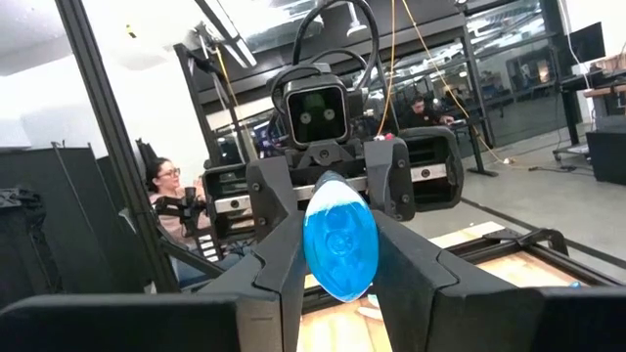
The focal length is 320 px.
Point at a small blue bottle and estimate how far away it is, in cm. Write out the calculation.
Position in the image: (339, 230)
Edge pixels: (303, 236), (377, 236)
Size in pixels = 377 - 303 = 74 px
Real size ~ 2.0 cm
Distance from the camera = focal length * real size / size in pixels = 320 * 2.0 / 74 = 8.6 cm
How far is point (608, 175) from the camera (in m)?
2.826
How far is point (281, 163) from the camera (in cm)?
21.4
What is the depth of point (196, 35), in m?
3.334
